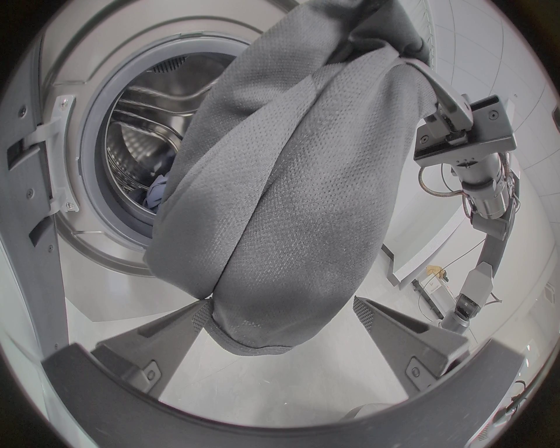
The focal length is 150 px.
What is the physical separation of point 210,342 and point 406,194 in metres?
2.479

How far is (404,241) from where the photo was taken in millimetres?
1909

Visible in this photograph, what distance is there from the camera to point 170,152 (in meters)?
0.355

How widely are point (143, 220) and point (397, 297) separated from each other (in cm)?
203.0

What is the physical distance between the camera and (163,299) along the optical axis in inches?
12.05

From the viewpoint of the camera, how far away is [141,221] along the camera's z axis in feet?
0.675

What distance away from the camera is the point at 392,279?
142.9 cm

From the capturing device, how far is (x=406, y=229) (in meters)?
1.871

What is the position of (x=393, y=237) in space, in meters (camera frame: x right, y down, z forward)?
(1.780, 0.221, 2.034)

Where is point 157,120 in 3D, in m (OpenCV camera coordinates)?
(-0.303, -0.257, 0.264)

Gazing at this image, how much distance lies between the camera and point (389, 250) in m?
2.110

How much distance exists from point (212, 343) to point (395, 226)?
251.3 centimetres

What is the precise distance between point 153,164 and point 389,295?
1953 mm

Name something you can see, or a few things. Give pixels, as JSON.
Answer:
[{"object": "drum", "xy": [140, 145]}]

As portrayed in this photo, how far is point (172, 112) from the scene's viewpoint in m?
0.268
